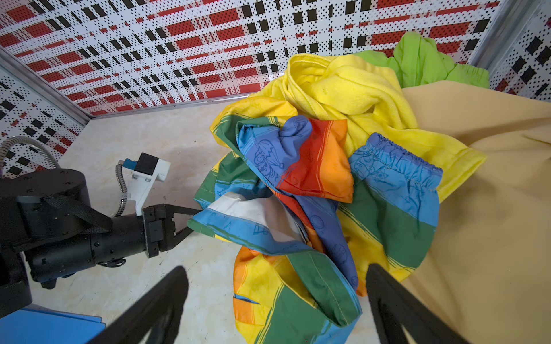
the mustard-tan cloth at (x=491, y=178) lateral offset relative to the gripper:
8 inches right
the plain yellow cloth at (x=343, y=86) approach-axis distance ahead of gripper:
7 inches
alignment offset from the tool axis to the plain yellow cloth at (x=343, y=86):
3 inches right, 3 inches up
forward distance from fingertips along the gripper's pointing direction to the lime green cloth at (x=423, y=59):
11 inches
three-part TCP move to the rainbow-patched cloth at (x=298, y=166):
1 inch right, 0 inches up, 4 inches forward
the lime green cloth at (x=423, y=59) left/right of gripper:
right
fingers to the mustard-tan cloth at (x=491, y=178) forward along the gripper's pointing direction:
4 inches
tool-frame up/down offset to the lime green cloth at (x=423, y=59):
4 inches up
